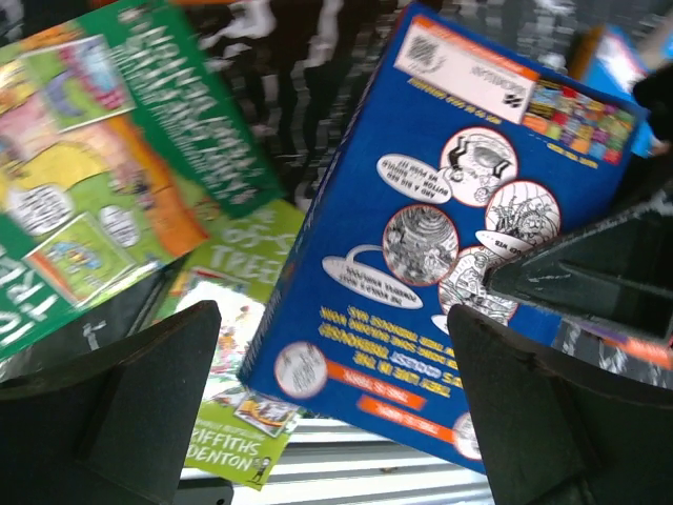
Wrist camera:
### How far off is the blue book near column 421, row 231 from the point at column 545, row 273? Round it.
The real-world distance between the point at column 545, row 273 and the blue book near column 421, row 231 is approximately 6cm.

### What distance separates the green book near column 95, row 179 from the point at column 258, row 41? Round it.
As the crow flies, the green book near column 95, row 179 to the point at column 258, row 41 is 14cm.

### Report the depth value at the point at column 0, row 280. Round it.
In camera coordinates, the point at column 0, row 280 has a depth of 21cm.

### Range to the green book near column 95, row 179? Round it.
The green book near column 95, row 179 lies at roughly 22cm from the camera.

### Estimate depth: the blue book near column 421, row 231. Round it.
From where the picture was taken, the blue book near column 421, row 231 is about 19cm away.

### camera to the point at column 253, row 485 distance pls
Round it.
The scene depth at the point at column 253, row 485 is 31cm.

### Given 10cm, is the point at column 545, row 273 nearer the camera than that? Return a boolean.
False

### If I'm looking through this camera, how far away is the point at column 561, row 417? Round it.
In camera coordinates, the point at column 561, row 417 has a depth of 8cm.

